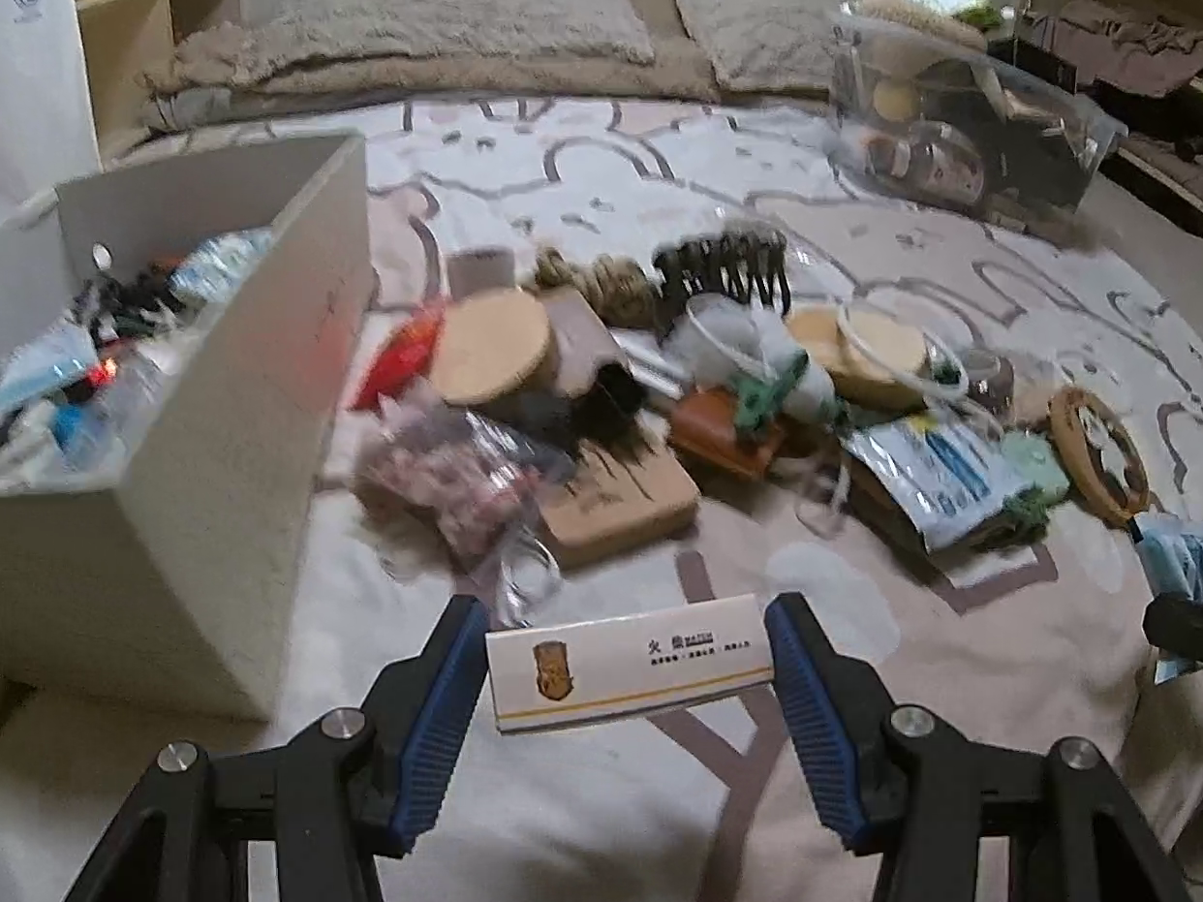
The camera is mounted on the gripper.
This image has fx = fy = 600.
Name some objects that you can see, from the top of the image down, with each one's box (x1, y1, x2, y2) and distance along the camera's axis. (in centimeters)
clear plastic bin: [830, 4, 1127, 233]; 53.7 cm
round wooden disc: [428, 289, 552, 407]; 26.4 cm
round wooden disc: [785, 305, 928, 410]; 26.9 cm
round wooden disc: [1049, 387, 1150, 528]; 24.6 cm
brown leather case: [668, 389, 786, 481]; 25.0 cm
clear plastic bag: [356, 401, 573, 568]; 22.0 cm
beige wooden block: [541, 434, 700, 568]; 23.0 cm

